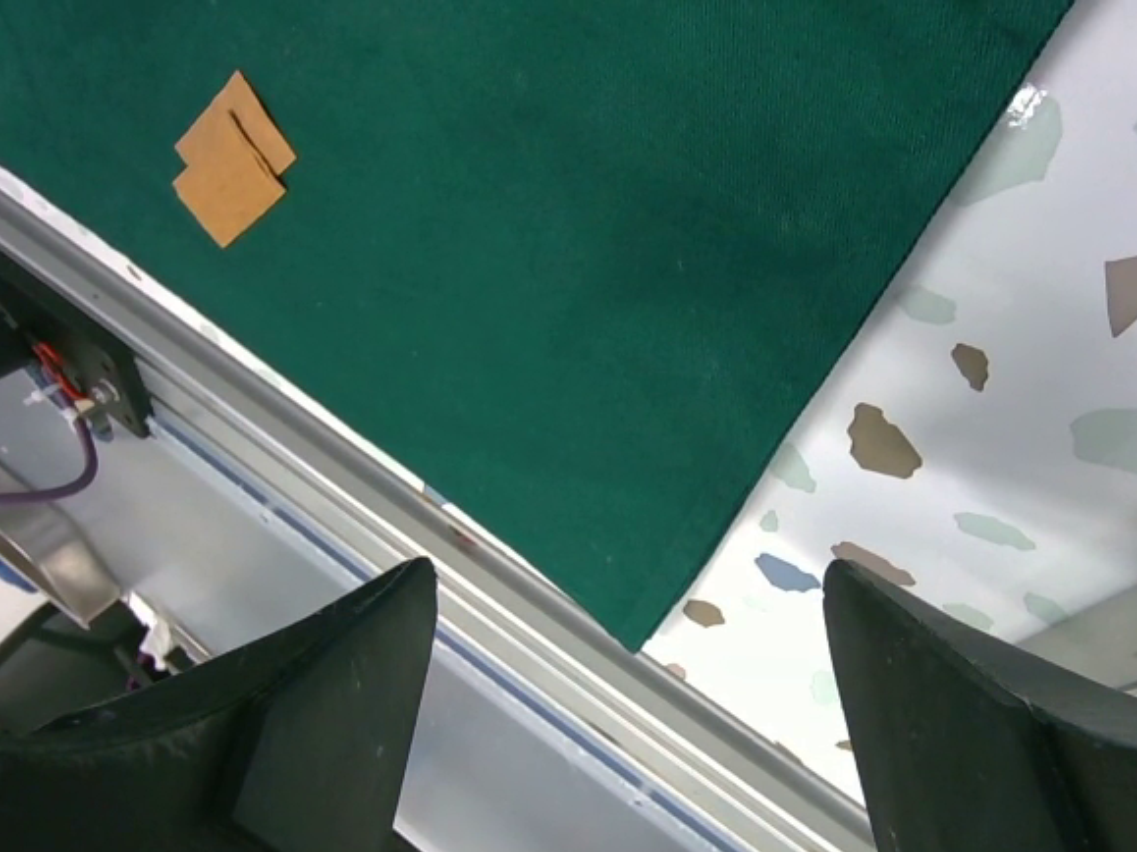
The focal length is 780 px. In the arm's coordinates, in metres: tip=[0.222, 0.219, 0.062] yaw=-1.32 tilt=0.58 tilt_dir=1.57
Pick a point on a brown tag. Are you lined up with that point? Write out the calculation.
Brown tag: pixel (224, 185)
Where the gripper would land: (749, 433)
Error right in the picture: about -0.183 m
Error up in the picture: about 0.022 m
Picture right, in the arm's axes = (cos(yaw), sin(yaw)) = (cos(-1.32), sin(-1.32)) = (0.248, -0.969)
Picture up, in the arm's axes = (-sin(yaw), cos(yaw)) = (0.969, 0.248)
Move = error right * picture right + error up * picture up = -0.183 * (0.248, -0.969) + 0.022 * (0.969, 0.248) = (-0.024, 0.183) m
New position = tip + move = (0.222, 0.219) + (-0.024, 0.183) = (0.198, 0.402) m
Length of the move = sqrt((-0.024)^2 + 0.183^2) = 0.185 m
Lined up (within 0.02 m)? 0.185 >= 0.02, so no
